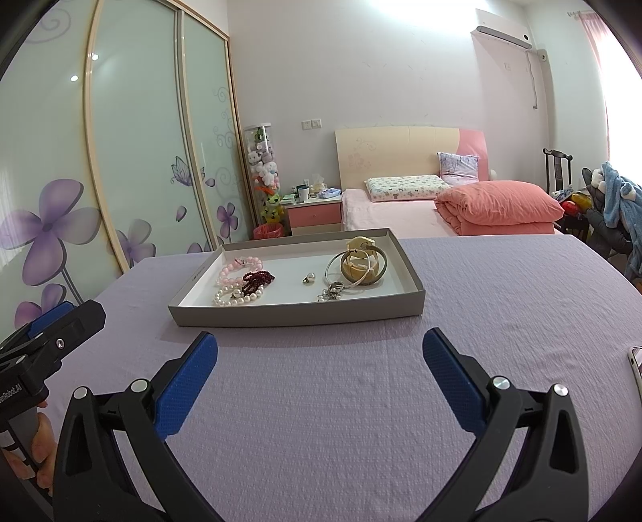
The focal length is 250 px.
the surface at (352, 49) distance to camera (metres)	1.61
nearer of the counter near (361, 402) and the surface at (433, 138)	counter near (361, 402)
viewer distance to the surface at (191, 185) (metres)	1.38
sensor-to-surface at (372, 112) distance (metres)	1.89
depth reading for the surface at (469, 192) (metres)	1.09
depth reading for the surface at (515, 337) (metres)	0.20
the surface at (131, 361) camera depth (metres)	0.24
